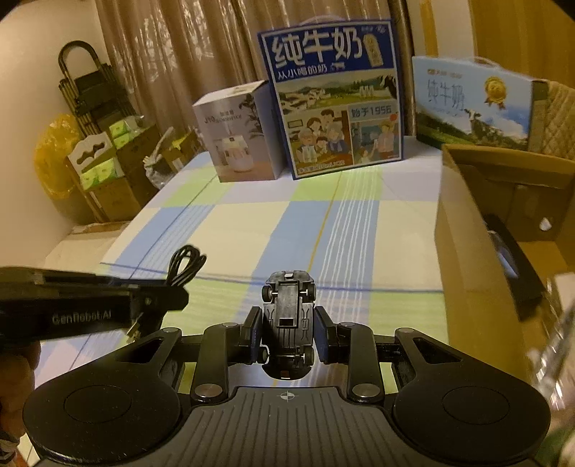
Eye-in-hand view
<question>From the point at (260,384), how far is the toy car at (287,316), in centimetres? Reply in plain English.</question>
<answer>The point at (260,384) and the toy car at (287,316) sit about 12.7 cm from each other.</answer>
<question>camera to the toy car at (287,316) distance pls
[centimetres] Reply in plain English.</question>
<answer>In this image, the depth of the toy car at (287,316) is roughly 13.5 cm.</answer>
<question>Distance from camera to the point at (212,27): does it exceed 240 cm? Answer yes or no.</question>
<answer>No</answer>
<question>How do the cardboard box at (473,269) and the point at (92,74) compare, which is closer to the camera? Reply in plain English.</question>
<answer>Between the cardboard box at (473,269) and the point at (92,74), the one more in the foreground is the cardboard box at (473,269).</answer>
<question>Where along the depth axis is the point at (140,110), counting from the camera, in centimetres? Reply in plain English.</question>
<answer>The depth of the point at (140,110) is 153.5 cm.</answer>
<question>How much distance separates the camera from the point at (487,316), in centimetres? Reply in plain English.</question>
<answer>The range from the camera to the point at (487,316) is 12.1 cm.</answer>
